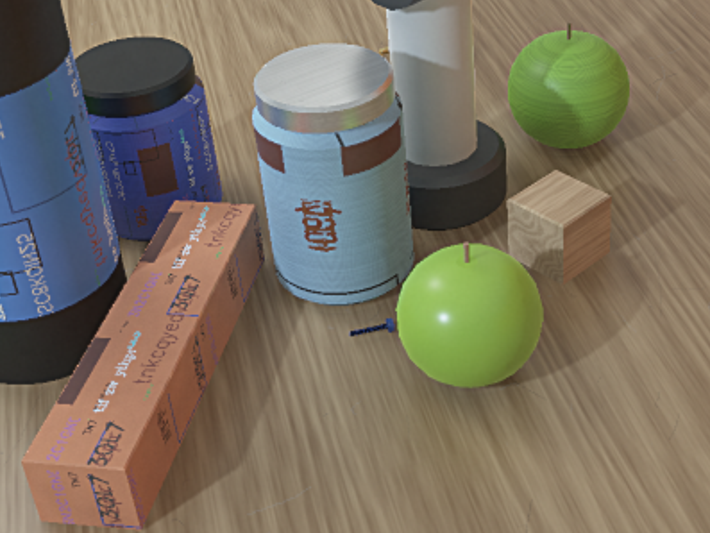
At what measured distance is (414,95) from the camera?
2.236 ft

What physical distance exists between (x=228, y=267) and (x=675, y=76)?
0.355m

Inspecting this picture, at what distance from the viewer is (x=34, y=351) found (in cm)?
63.1

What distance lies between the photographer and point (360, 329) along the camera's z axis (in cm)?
64.5

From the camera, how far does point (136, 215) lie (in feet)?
2.345

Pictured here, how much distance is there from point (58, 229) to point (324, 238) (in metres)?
0.126

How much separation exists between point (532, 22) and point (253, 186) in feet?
0.883

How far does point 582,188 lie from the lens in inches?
26.30

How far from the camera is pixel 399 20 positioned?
659 millimetres

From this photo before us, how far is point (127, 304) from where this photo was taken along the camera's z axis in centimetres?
62.5

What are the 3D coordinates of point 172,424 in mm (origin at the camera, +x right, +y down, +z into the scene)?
(-81, 71, 587)

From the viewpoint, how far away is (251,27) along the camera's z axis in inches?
37.03

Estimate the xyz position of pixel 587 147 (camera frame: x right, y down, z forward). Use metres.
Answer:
(0.142, -0.072, 0.772)
